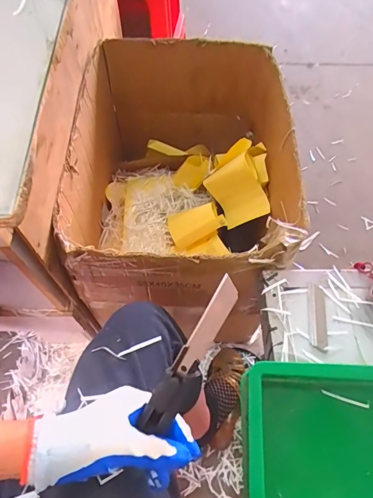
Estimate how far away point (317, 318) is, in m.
0.527
